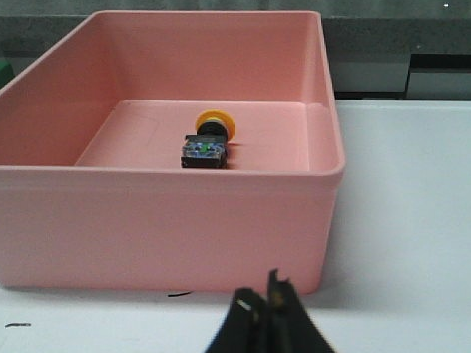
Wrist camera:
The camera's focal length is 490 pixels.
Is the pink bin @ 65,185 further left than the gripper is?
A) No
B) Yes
B
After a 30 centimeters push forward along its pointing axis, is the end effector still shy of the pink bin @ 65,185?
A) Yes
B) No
B
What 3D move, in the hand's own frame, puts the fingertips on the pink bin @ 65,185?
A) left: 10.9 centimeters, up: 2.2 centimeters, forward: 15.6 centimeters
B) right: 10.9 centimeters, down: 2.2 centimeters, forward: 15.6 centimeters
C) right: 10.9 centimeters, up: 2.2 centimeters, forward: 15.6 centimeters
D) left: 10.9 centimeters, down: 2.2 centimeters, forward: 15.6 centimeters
D
